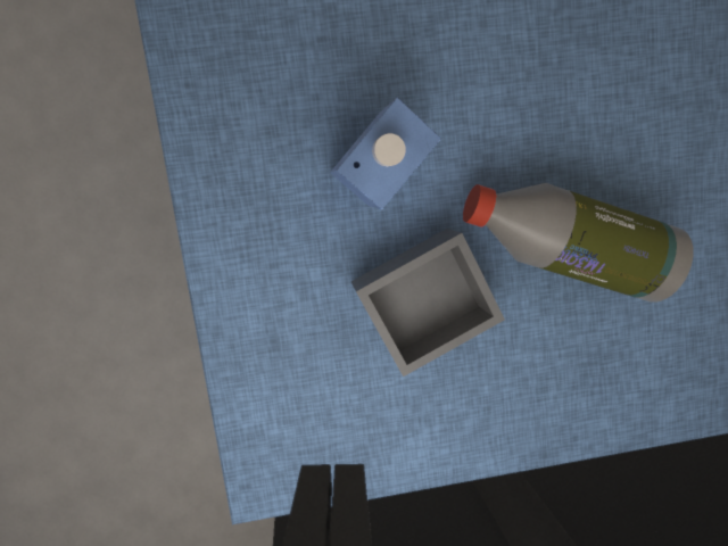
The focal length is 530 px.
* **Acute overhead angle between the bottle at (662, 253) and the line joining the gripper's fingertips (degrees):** 18 degrees
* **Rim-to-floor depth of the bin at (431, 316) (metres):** 0.03 m
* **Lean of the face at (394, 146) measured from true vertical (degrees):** 90 degrees
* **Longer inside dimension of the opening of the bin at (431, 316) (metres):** 0.08 m
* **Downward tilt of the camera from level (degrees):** 78 degrees
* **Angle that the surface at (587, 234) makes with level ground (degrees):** 4 degrees
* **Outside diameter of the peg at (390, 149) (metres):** 0.02 m
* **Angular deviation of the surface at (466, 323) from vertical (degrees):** 0 degrees
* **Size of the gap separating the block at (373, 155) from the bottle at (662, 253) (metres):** 0.05 m
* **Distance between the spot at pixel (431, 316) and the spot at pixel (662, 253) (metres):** 0.18 m
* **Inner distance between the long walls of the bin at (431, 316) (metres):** 0.06 m
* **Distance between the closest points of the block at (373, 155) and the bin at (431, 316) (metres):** 0.05 m
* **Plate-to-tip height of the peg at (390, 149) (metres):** 0.01 m
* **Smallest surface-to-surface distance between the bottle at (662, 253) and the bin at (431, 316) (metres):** 0.01 m
